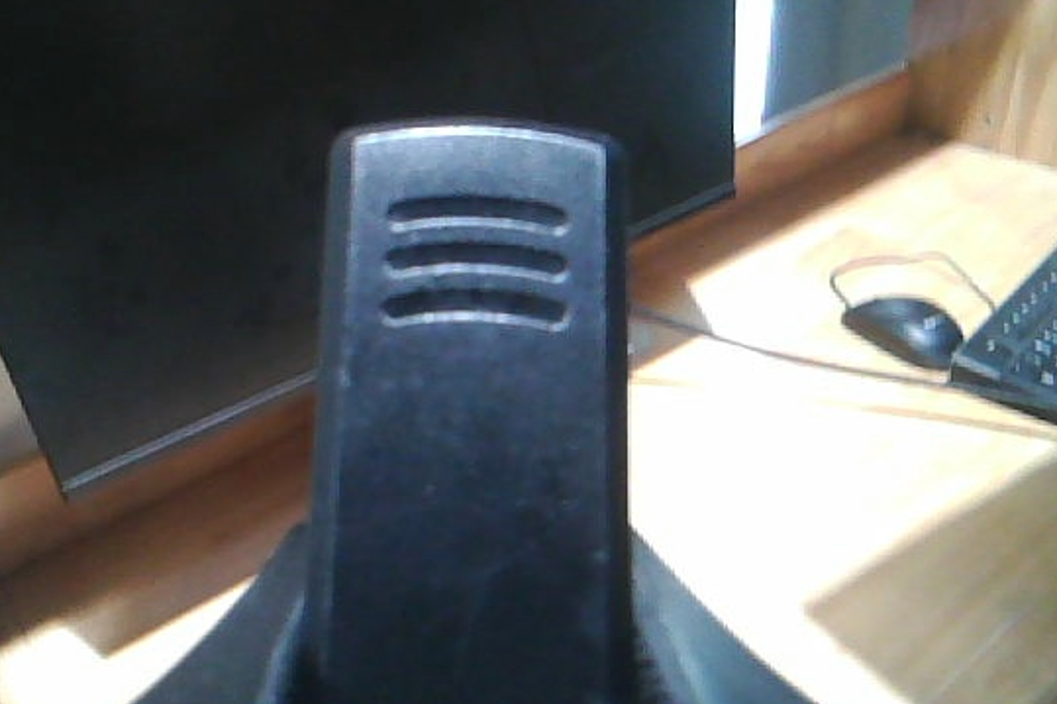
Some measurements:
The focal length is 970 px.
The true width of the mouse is 2.1 inches.
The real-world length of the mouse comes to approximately 3.4 inches.
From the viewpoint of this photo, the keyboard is 29.3 inches away.
